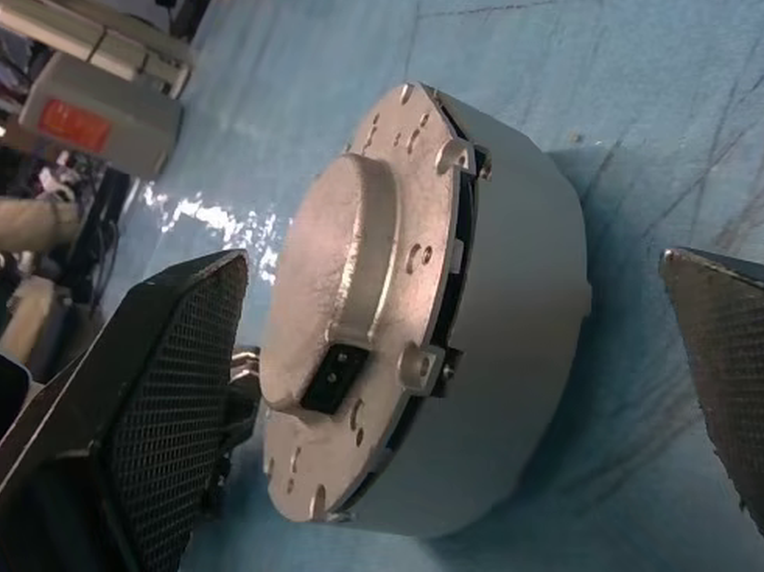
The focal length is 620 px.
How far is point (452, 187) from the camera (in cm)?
10.2
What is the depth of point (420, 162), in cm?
11.5
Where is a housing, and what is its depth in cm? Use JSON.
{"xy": [515, 294], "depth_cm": 10.1}
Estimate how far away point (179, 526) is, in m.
0.077
